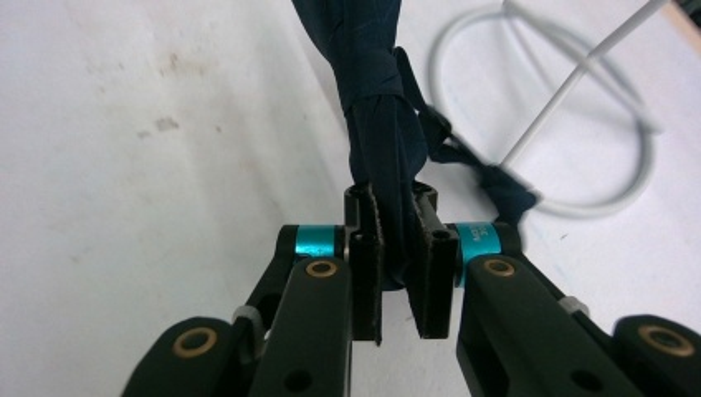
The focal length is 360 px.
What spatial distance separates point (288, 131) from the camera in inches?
6.36

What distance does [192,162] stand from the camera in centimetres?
14.7

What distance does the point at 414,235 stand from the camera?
87 millimetres

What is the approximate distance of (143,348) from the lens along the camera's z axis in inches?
4.74

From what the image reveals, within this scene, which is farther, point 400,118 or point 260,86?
point 260,86

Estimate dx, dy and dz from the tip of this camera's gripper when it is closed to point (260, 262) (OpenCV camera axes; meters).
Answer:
(-0.044, 0.018, 0.026)

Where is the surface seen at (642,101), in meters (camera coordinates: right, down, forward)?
(0.178, -0.059, 0.218)

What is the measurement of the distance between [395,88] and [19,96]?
6.04 inches

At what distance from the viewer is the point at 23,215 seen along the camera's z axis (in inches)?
5.00

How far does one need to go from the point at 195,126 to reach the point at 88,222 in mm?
54

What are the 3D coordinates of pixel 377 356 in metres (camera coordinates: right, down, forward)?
(0.010, 0.060, 0.135)

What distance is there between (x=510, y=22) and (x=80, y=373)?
0.886ft

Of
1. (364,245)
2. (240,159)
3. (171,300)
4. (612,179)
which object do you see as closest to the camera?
(364,245)

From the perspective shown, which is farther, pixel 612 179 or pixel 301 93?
pixel 612 179

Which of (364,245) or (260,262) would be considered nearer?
(364,245)

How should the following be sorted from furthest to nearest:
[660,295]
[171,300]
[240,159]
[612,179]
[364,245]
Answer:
[612,179]
[660,295]
[240,159]
[171,300]
[364,245]

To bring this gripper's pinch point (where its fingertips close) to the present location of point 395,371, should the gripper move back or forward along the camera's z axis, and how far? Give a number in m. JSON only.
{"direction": "forward", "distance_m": 0.022}

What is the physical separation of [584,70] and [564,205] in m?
0.092

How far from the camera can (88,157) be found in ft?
0.455

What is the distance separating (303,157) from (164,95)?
0.066 metres

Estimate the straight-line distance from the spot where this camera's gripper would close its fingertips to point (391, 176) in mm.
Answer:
28

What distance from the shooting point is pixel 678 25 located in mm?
280

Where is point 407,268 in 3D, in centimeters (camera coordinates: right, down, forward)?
(1.4, 1.8, 9.0)

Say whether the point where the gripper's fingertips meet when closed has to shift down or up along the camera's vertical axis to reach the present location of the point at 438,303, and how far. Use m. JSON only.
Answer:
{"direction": "down", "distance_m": 0.018}

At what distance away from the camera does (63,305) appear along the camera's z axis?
12.0 cm

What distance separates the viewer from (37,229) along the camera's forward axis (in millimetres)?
126

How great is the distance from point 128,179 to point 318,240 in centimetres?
10.0
